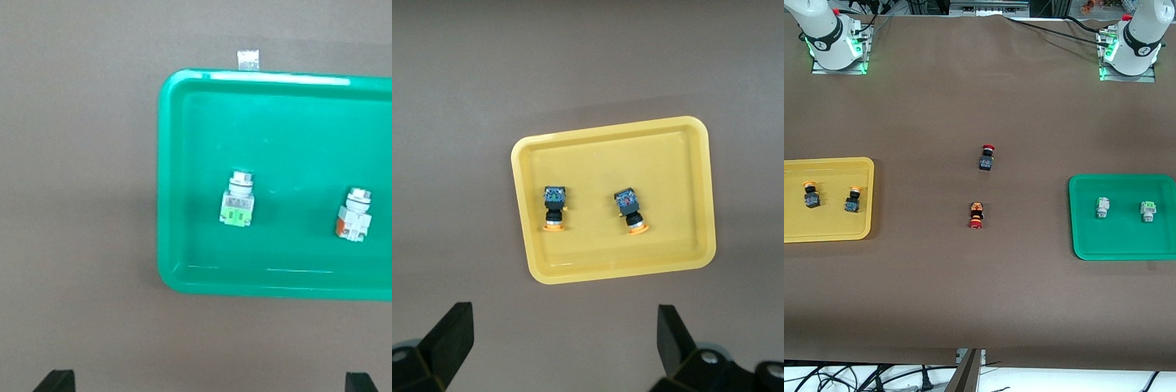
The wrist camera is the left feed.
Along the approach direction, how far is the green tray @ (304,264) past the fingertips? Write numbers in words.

Four hundred sixteen millimetres

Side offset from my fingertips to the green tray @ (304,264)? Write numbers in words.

Ninety millimetres to the right

